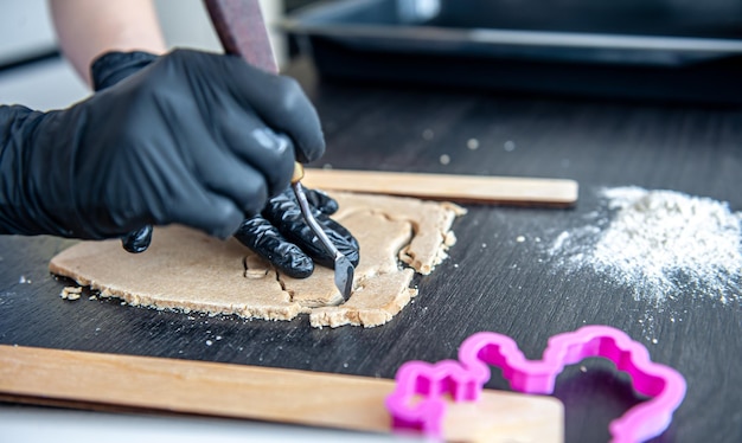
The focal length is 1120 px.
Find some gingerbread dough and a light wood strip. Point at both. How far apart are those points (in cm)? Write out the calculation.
Gingerbread dough: pixel (260, 284), depth ≈ 62.9 cm
Light wood strip: pixel (449, 187), depth ≈ 74.0 cm
Offset across the image ≈ 12.8 cm
Depth offset = 74.0 − 62.9 = 11.1 cm
Straight-line distance = √(offset across the image² + depth offset²) = √(12.8² + 11.1²) = 16.9 cm
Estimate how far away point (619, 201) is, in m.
0.722
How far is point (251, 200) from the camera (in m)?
0.569
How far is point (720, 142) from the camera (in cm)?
81.8
